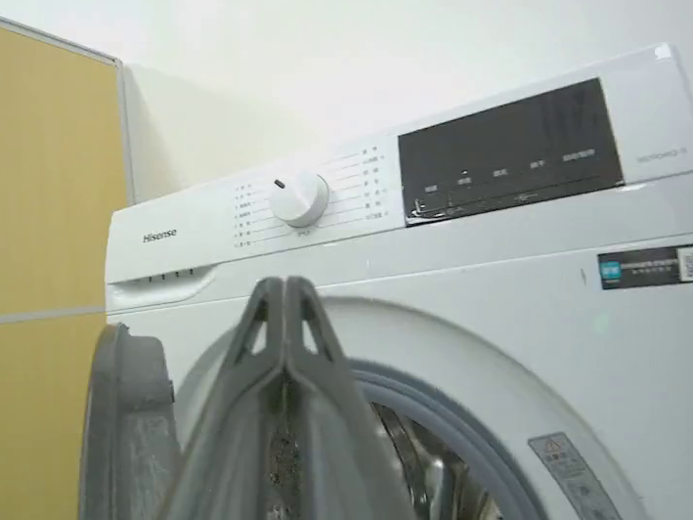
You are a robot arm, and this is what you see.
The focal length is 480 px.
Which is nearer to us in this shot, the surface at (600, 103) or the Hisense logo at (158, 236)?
the surface at (600, 103)
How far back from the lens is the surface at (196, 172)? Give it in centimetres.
109.2 cm
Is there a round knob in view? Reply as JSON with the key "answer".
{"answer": "yes"}
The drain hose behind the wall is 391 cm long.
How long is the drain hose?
The drain hose is 391 cm long.
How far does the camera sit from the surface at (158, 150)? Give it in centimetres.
114.4 cm
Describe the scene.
A gripper points towards the front of a white appliance with a round opening and a shiny drum inside. A control panel with a knob and a dark display runs along the top. A yellow panel stands to the left, with a pale wall behind.
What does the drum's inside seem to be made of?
It seems to be made of shiny metal.
